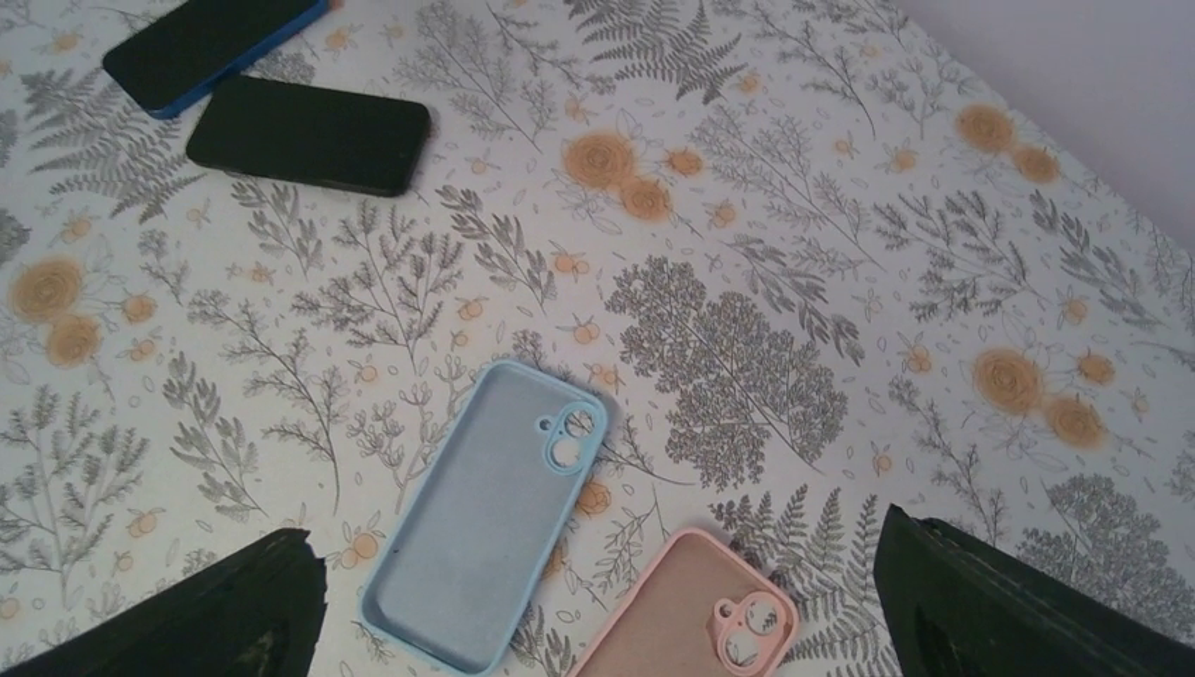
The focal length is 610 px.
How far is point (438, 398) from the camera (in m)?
0.338
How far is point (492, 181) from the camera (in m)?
0.387
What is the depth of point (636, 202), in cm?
38.4
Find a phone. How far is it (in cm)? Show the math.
Position in the image: (279, 130)
Opposite edges: (200, 117), (418, 152)
Span in the image = sqrt((418 - 200)**2 + (152 - 117)**2) = 221 px
Physical span ~ 14.8 cm
Distance = focal length * physical span / span in the image = 610 * 14.8 / 221 = 40.9 cm
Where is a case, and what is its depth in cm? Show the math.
Position in the image: (454, 577)
Opposite edges: (422, 484), (551, 548)
Span in the image = sqrt((551 - 422)**2 + (548 - 484)**2) = 144 px
Physical span ~ 7.6 cm
Distance = focal length * physical span / span in the image = 610 * 7.6 / 144 = 32.2 cm
